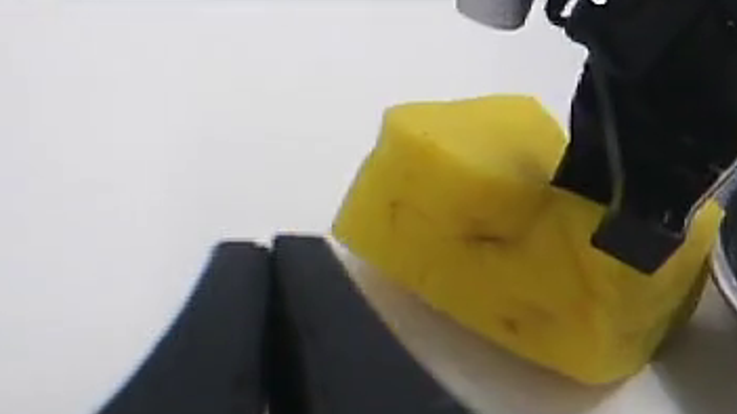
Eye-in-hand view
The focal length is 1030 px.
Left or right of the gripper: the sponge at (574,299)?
The sponge at (574,299)? right.
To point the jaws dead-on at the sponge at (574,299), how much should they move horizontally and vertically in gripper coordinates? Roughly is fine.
It's 11 centimeters right and 13 centimeters down in the gripper's frame.
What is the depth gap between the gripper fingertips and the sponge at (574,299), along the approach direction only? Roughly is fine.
21 centimeters or so.
